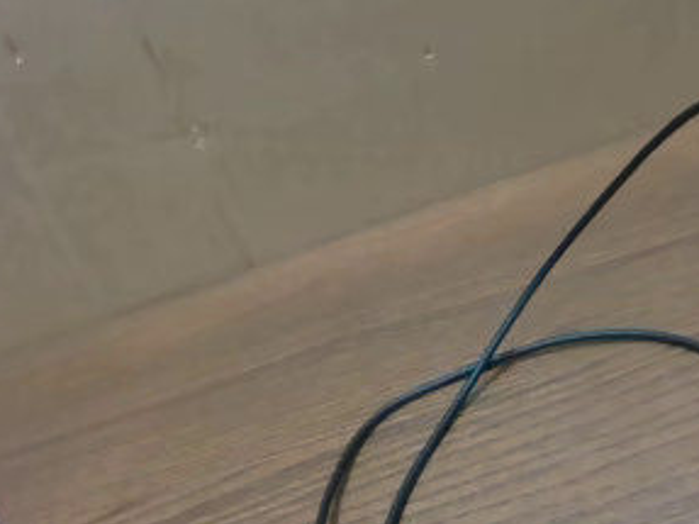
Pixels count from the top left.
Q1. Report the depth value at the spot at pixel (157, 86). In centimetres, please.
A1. 61.1 cm

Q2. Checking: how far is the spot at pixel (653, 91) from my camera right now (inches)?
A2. 23.2 in

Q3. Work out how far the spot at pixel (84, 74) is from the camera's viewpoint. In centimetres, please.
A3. 61.0 cm

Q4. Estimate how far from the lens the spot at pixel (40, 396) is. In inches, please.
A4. 24.5 in

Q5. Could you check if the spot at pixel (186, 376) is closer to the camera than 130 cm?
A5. yes

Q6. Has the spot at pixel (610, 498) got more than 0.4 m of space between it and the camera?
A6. no

